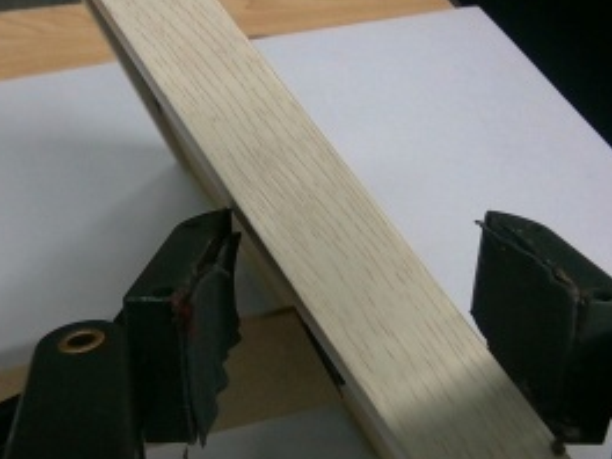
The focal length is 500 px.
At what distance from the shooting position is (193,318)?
0.07 metres

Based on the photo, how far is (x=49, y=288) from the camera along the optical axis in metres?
0.25

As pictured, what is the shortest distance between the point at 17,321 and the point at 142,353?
20.2 centimetres

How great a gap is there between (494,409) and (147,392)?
52 millimetres

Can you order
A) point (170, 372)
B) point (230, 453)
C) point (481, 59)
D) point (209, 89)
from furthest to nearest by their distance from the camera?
point (481, 59) > point (230, 453) > point (209, 89) > point (170, 372)

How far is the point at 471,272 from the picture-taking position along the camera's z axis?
332 mm

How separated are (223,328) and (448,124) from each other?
358mm

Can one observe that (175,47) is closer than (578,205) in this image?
Yes

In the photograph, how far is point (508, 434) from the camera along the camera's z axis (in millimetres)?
75

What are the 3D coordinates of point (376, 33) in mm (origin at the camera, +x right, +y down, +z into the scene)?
(62, -171, 439)

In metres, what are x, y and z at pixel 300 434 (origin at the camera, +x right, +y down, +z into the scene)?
(-0.003, 0.101, 0.247)

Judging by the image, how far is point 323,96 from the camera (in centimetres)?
37.8

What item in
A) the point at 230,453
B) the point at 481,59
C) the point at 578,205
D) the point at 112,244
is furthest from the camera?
the point at 481,59

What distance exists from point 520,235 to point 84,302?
22.2 cm

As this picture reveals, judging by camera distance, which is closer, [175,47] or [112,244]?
[175,47]

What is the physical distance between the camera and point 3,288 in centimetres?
24.2

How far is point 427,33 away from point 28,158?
35.2 cm

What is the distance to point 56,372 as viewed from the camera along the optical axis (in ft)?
0.20

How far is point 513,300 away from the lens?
8.6cm

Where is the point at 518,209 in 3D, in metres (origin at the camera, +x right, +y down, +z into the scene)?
(0.160, -0.015, 0.377)

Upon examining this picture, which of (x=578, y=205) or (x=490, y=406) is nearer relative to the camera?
(x=490, y=406)

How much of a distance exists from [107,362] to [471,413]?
0.173 ft

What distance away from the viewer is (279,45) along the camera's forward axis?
39.4 cm
